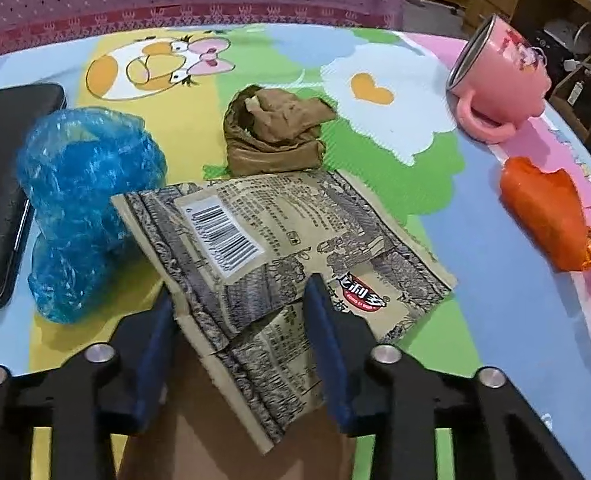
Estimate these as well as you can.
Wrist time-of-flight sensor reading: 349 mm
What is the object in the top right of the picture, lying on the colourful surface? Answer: A pink mug
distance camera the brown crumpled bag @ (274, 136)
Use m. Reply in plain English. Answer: 0.161 m from the camera.
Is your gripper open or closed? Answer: My gripper is open, with its fingers spread apart.
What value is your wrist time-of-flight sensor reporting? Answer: My wrist time-of-flight sensor is reporting 349 mm.
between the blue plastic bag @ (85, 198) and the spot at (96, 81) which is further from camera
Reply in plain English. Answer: My answer is the spot at (96, 81).
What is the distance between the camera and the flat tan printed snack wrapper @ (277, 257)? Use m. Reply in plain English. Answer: About 0.127 m from the camera.
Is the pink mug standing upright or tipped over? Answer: The pink mug is tipped over on its side.
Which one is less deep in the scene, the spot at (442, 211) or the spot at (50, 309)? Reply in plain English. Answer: It looks like the spot at (50, 309) is nearer.
